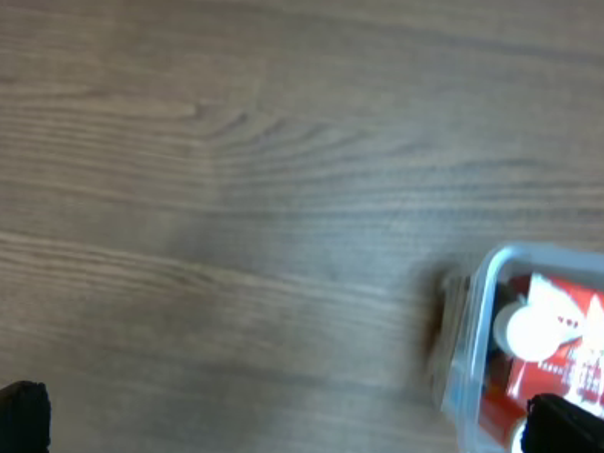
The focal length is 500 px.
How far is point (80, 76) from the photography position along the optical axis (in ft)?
1.283

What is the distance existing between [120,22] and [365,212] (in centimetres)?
24.8

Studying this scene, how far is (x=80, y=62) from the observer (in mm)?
392

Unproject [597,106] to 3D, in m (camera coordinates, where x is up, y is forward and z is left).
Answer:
(0.095, 0.404, -0.235)

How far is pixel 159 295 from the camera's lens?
376 mm

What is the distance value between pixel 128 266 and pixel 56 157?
0.104 metres

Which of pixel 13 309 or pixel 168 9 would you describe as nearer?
pixel 13 309

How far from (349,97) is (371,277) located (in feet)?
0.466

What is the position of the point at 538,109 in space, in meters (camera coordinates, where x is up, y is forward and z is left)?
(0.093, 0.402, -0.187)

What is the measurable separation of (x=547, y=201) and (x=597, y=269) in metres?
0.061

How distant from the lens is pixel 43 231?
37.8 centimetres

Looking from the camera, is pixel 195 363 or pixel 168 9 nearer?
pixel 195 363

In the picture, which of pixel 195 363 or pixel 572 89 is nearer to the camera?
pixel 195 363

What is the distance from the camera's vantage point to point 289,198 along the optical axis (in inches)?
15.25

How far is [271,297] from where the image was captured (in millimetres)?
379

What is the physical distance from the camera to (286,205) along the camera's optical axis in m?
0.387

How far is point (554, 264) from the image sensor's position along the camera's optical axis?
0.391 metres

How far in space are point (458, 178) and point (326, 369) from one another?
0.179m

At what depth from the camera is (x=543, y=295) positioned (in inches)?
13.94

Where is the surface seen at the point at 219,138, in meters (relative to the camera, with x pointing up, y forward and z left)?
(0.068, 0.390, 0.065)

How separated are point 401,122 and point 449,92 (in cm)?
4.5
